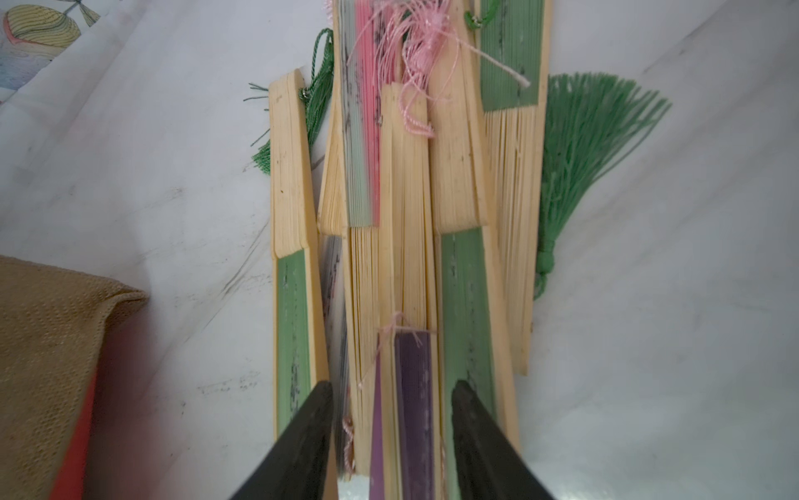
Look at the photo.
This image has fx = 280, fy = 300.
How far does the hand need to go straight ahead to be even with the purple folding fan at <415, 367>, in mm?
13
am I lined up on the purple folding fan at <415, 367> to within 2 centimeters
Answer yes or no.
yes
